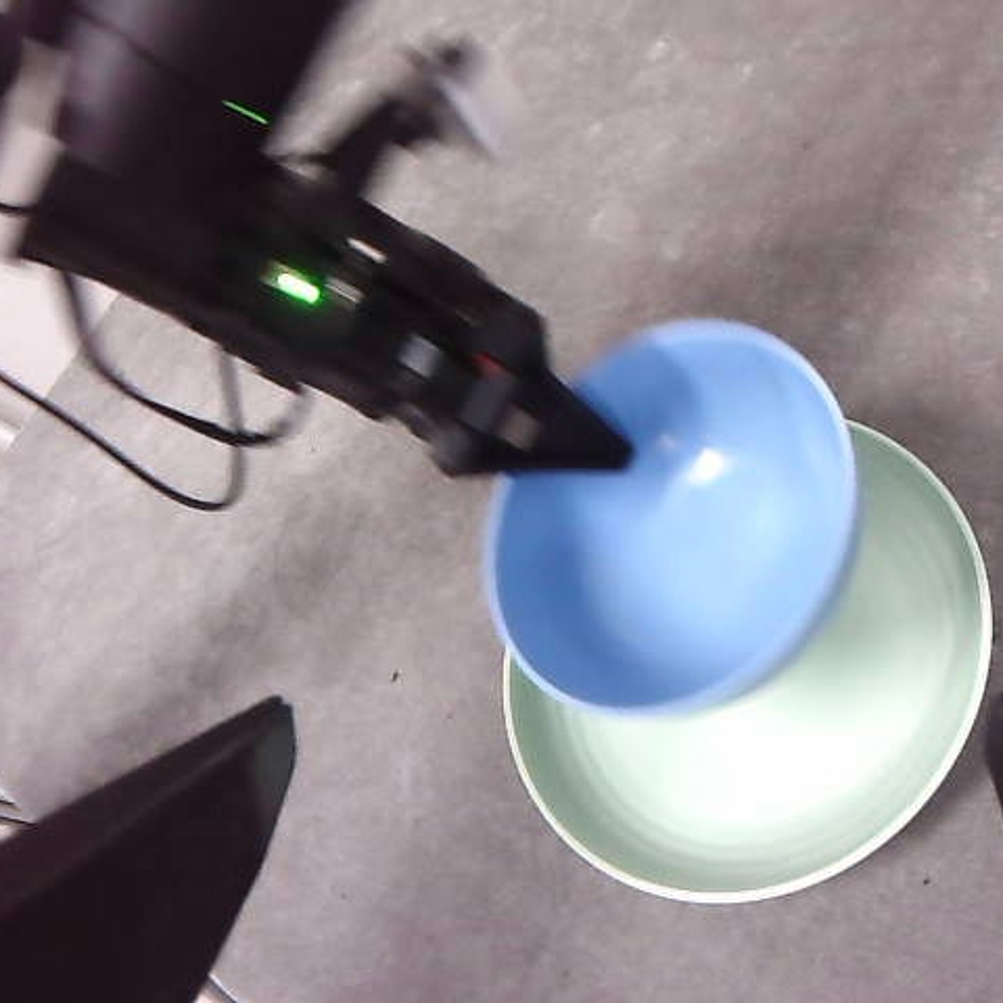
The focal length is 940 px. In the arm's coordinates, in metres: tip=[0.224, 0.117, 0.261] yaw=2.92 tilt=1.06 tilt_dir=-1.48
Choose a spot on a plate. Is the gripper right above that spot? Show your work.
Plate: pixel (790, 776)
Spot straight below the gripper: (995, 987)
Gap right in the image ~ -0.057 m
Gap up in the image ~ 0.071 m
Image right, in the arm's axes = (cos(yaw), sin(yaw)) = (cos(2.92), sin(2.92)) = (-0.976, 0.220)
Image up, in the arm's axes = (-sin(yaw), cos(yaw)) = (-0.220, -0.976)
Move = gap right * image right + gap up * image up = -0.057 * (-0.976, 0.220) + 0.071 * (-0.220, -0.976) = (0.040, -0.082) m
Goal = tip + move = (0.224, 0.117) + (0.040, -0.082) = (0.264, 0.035) m
Distance to move = sqrt(0.040**2 + (-0.082)**2) = 0.091 m
Lined up (within 0.02 m)? 0.091 >= 0.02, so no
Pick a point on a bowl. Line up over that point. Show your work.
Bowl: pixel (675, 512)
Spot straight below the gripper: (995, 987)
Gap right in the image ~ -0.072 m
Gap up in the image ~ 0.155 m
Image right, in the arm's axes = (cos(yaw), sin(yaw)) = (cos(2.92), sin(2.92)) = (-0.976, 0.220)
Image up, in the arm's axes = (-sin(yaw), cos(yaw)) = (-0.220, -0.976)
Move = gap right * image right + gap up * image up = -0.072 * (-0.976, 0.220) + 0.155 * (-0.220, -0.976) = (0.036, -0.167) m
Goal = tip + move = (0.224, 0.117) + (0.036, -0.167) = (0.260, -0.050) m
Distance to move = sqrt(0.036**2 + (-0.167)**2) = 0.171 m
Lined up before the move (within 0.02 m)? 0.171 >= 0.02, so no
